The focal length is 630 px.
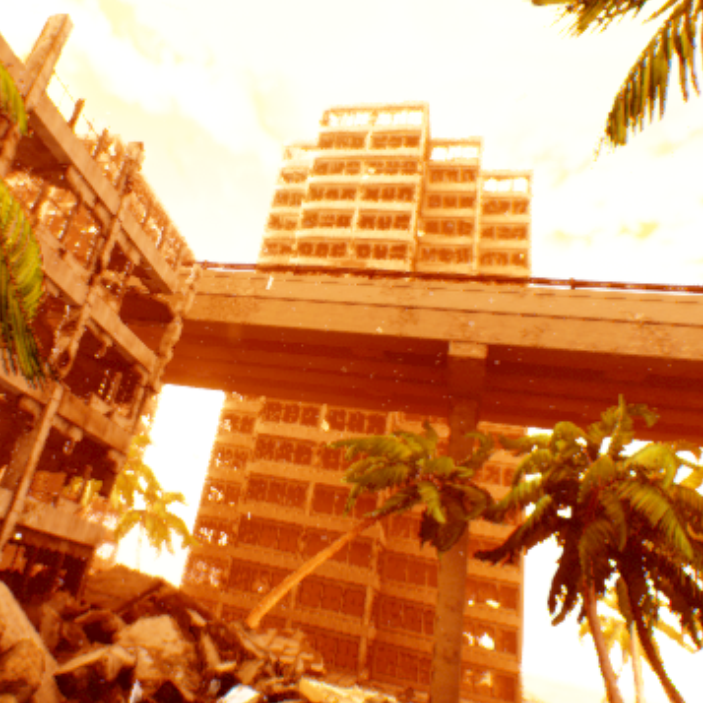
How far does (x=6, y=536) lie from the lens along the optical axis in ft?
49.2

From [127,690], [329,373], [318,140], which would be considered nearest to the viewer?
[127,690]

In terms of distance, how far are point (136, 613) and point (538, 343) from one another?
20.6 m

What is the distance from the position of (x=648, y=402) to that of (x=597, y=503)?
12.3m

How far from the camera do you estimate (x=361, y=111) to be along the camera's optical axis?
198 feet

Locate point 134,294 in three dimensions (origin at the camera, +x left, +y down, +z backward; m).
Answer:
(8.52, -2.28, -23.53)

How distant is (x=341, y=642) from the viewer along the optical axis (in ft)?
184

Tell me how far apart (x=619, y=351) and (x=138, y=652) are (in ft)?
76.7

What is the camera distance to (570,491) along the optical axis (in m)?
24.0

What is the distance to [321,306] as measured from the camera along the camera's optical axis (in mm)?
32181

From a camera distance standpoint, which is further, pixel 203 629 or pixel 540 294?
pixel 540 294

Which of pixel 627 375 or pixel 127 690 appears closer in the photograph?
pixel 127 690

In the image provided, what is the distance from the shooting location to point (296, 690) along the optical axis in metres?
14.4

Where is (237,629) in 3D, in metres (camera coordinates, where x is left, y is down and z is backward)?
(3.27, 7.60, -17.81)

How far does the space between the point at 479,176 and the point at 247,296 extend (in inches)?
1424

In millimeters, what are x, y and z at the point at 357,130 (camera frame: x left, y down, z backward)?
(-332, -21092, -59104)

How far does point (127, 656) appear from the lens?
14150mm

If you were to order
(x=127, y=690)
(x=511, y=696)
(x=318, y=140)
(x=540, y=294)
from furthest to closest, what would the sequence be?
(x=318, y=140), (x=511, y=696), (x=540, y=294), (x=127, y=690)

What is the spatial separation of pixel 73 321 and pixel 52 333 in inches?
166

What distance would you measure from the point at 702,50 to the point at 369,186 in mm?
51243

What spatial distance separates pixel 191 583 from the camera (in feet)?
163

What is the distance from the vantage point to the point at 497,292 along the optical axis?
31.2 m

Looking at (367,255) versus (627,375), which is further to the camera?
(367,255)
